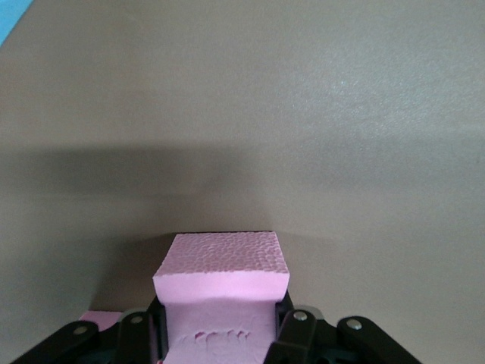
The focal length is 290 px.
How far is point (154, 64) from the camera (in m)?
0.170
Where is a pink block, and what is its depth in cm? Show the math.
Location: (220, 282)
Endpoints: (158, 298), (283, 298)
Size in the image = 283 - 158 = 125 px
Physical size ≈ 5.4 cm
Depth = focal length * physical size / size in the image = 290 * 5.4 / 125 = 12.5 cm
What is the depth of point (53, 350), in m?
0.095
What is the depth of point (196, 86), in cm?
17.1
